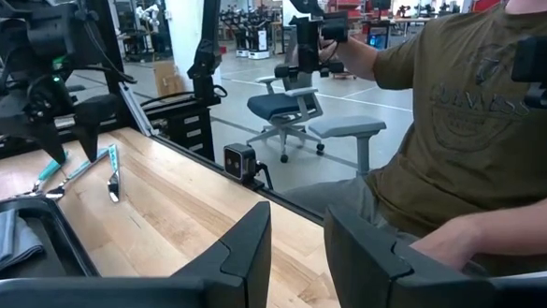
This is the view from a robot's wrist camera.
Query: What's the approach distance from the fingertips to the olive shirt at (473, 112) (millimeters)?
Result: Roughly 340 mm ahead of the tips.
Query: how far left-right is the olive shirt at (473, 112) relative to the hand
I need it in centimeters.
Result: It's 28.5 cm right.
